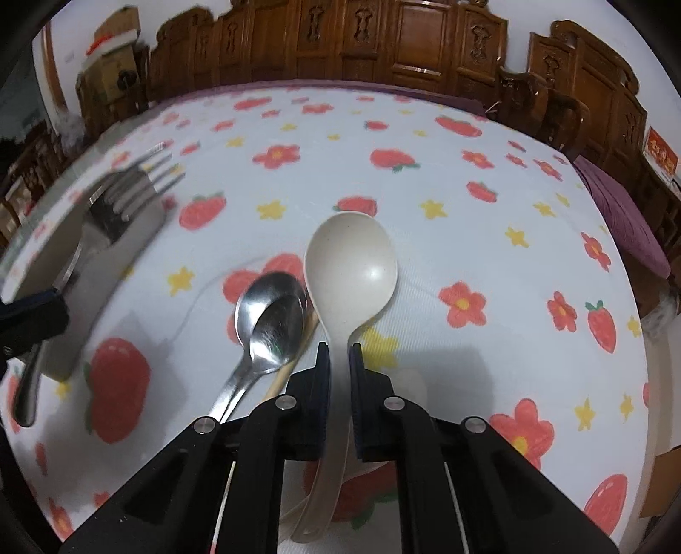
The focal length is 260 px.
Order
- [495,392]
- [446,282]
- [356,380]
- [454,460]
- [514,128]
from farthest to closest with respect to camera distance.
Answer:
[514,128] → [446,282] → [495,392] → [356,380] → [454,460]

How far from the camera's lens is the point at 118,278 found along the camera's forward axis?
0.17 m

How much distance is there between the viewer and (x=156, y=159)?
0.991 feet

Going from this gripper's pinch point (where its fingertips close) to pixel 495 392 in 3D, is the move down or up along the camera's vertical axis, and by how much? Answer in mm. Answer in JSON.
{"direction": "down", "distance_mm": 25}

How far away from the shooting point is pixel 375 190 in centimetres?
22.2

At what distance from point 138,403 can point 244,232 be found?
0.15 m

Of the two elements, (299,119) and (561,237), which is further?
(299,119)

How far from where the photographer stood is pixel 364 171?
0.786ft

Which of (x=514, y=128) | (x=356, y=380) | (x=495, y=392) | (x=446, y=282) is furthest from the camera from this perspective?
(x=514, y=128)

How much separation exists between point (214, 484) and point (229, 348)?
100 mm

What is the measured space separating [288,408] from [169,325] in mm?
126

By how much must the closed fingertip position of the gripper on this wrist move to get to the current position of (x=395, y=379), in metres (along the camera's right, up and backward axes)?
(0.029, -0.013, -0.004)

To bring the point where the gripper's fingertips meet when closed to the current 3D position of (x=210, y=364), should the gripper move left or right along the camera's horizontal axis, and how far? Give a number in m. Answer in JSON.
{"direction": "left", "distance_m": 0.078}

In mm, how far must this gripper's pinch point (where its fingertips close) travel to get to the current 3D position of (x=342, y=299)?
31

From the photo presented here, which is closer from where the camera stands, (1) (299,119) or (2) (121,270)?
(2) (121,270)

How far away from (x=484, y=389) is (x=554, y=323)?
8.6 centimetres

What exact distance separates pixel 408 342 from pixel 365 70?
1165 millimetres

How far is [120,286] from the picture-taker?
170mm

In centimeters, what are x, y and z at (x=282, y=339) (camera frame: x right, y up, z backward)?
(-2.9, -2.6, -12.9)

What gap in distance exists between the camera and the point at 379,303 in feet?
0.47

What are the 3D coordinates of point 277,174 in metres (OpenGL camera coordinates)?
(-0.062, 0.113, -0.240)

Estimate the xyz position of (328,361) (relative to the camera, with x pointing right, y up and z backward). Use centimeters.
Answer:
(-0.4, -3.1, -10.6)

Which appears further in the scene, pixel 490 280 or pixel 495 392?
pixel 490 280

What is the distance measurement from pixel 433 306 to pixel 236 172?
0.23 m

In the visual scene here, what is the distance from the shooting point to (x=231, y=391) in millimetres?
129

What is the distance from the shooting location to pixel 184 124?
15.16 inches

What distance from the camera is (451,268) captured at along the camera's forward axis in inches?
6.82
